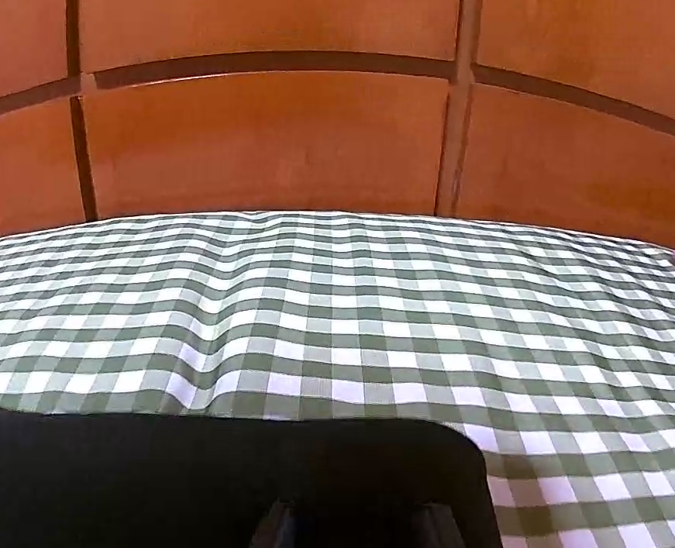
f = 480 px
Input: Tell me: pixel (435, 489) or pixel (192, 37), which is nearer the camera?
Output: pixel (435, 489)
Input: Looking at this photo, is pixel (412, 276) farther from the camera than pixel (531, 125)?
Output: no
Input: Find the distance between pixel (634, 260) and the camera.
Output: 41.5 cm
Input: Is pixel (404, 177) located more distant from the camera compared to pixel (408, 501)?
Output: yes
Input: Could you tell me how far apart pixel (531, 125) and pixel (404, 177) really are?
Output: 15.0 cm
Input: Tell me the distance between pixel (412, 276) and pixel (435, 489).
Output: 21.6 cm
